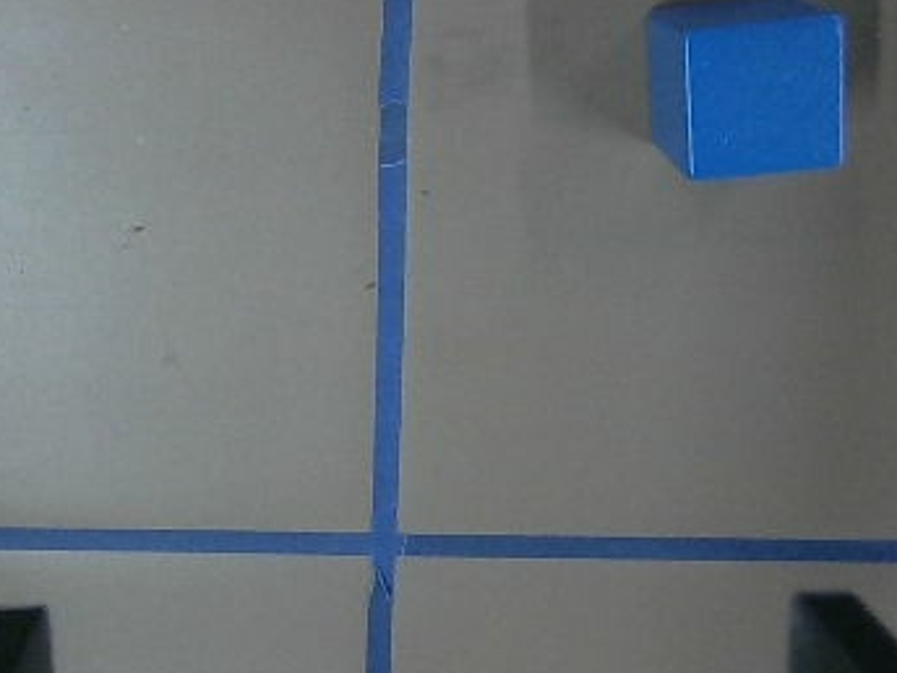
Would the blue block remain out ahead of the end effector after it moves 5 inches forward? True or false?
True.
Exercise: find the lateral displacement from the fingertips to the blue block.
4.6 inches right, more or less.
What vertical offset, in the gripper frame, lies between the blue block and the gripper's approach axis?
Nudge it 2.9 inches up.
